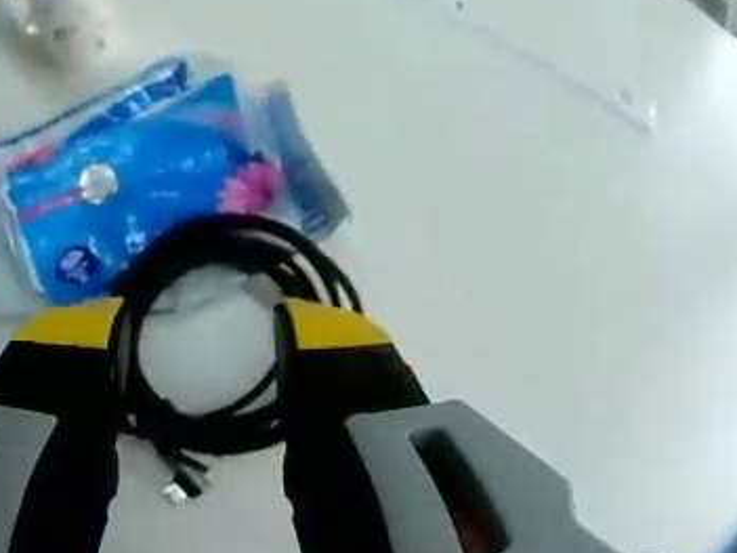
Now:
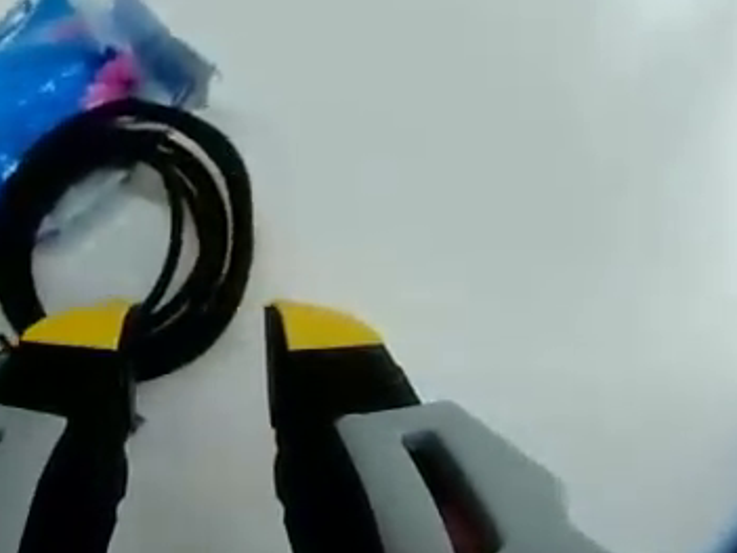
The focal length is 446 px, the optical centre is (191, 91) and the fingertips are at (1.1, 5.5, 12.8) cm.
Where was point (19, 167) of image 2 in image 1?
[148, 245]
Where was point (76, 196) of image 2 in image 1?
[195, 285]
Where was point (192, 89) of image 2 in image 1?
[324, 223]
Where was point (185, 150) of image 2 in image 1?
[305, 275]
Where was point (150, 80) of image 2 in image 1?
[288, 198]
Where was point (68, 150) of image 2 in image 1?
[196, 241]
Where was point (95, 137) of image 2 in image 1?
[232, 240]
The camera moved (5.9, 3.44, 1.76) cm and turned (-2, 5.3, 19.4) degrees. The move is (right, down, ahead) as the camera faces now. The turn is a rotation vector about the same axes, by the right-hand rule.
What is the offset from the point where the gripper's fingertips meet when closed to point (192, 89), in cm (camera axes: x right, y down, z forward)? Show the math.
Same point in image 1: (324, 223)
Lens distortion: too large to triangulate
Depth by eye: about 18.4 cm
Right of the camera = (x - centre x) * depth / focal length = (192 - 191) * 18.4 / 446 = 0.0 cm
Down from the camera = (y - centre y) * depth / focal length = (89 - 91) * 18.4 / 446 = -0.1 cm
From the fingertips = (right, down, depth) - fingertips = (0.0, -0.1, 18.4) - (1.1, 5.5, 12.8) = (-1.1, -5.6, 5.6) cm
Would closing now pinch that exact spot? no
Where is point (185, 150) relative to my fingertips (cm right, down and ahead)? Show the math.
Same point in image 1: (305, 275)
Lens distortion: too large to triangulate
Depth by eye: about 17.2 cm
Right of the camera = (x - centre x) * depth / focal length = (185 - 191) * 17.2 / 446 = -0.2 cm
Down from the camera = (y - centre y) * depth / focal length = (150 - 91) * 17.2 / 446 = 2.3 cm
From the fingertips = (right, down, depth) - fingertips = (-0.2, 2.3, 17.2) - (1.1, 5.5, 12.8) = (-1.3, -3.2, 4.4) cm
Would closing now pinch that exact spot? no
